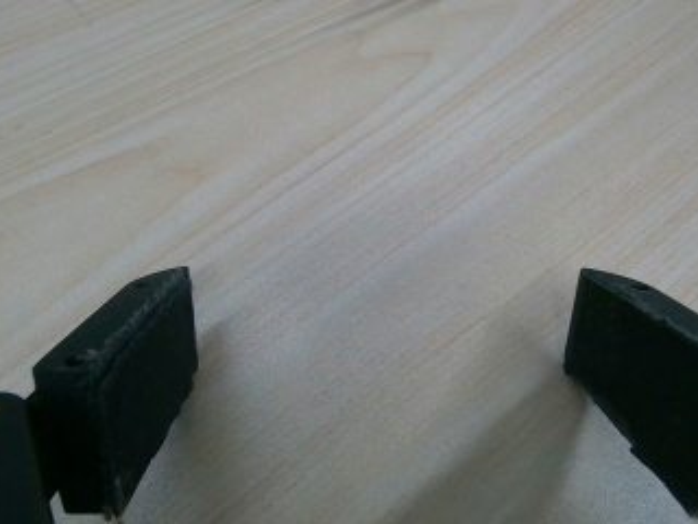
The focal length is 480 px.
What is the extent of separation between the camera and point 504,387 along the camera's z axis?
4.13 inches

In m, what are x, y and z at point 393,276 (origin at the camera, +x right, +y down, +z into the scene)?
(0.011, 0.003, 0.117)

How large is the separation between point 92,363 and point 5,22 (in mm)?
160

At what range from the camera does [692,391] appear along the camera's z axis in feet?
0.217

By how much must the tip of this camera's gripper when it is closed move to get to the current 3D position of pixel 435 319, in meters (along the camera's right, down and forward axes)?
(0.013, 0.006, -0.002)

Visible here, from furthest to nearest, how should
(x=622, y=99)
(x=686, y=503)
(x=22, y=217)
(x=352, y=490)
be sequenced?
(x=622, y=99), (x=22, y=217), (x=352, y=490), (x=686, y=503)

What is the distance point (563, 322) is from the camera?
0.112 m

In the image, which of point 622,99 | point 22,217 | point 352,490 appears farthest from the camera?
point 622,99

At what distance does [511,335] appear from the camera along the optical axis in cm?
11.1

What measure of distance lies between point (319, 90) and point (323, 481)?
4.28 inches

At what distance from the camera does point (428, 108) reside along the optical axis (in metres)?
0.142

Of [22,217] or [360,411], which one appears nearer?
[360,411]

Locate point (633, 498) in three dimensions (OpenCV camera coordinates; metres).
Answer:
(0.057, 0.048, 0.095)

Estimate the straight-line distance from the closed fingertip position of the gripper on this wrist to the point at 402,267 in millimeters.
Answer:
9

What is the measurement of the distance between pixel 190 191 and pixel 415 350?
7.3 centimetres

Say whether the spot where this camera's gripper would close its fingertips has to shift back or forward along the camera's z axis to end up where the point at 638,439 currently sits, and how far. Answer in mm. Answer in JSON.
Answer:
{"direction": "back", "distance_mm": 37}

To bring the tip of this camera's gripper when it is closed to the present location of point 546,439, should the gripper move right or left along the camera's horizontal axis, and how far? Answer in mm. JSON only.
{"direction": "right", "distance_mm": 34}

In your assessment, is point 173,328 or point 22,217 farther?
point 22,217

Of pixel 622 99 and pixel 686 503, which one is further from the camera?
pixel 622 99

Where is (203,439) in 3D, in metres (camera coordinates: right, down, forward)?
(-0.031, 0.037, 0.099)

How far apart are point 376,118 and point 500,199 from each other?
43mm

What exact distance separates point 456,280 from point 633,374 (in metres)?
0.047

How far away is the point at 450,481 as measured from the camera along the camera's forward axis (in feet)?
0.316

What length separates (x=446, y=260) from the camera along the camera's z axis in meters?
0.119

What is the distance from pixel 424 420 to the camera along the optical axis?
0.102 metres

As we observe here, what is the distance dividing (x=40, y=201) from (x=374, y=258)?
91mm

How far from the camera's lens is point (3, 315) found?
0.362 feet
